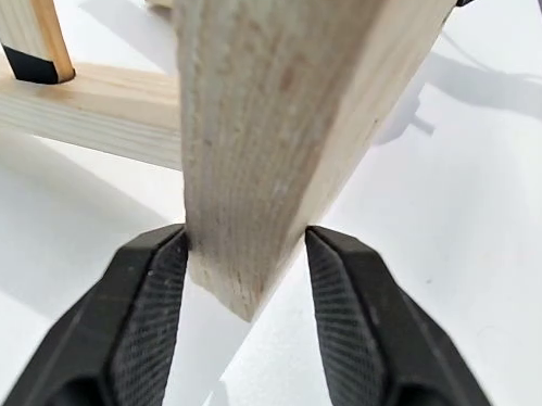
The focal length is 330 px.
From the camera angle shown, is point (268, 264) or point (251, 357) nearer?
point (268, 264)

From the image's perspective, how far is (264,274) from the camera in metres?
0.097

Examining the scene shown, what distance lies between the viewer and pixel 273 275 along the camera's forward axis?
99 millimetres

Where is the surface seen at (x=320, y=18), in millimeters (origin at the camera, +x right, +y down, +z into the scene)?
(7, -26, 50)

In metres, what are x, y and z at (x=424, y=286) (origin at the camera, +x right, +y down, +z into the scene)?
(0.090, 0.049, 0.198)

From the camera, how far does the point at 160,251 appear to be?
72 mm

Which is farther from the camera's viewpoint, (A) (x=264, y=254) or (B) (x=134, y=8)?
(B) (x=134, y=8)

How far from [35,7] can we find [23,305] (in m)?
0.123

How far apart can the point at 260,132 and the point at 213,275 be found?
6.1 cm

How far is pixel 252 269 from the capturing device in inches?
3.85

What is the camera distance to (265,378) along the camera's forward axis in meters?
0.148

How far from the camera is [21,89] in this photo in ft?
0.442

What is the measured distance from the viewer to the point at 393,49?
7.2 centimetres

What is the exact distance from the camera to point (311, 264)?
93 millimetres

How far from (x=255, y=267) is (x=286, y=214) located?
2.7 cm

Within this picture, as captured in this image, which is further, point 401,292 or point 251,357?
point 251,357

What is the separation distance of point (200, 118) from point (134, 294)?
0.038 m

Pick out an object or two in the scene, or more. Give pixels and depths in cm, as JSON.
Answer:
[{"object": "crossbar", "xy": [35, 102], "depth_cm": 13.2}]
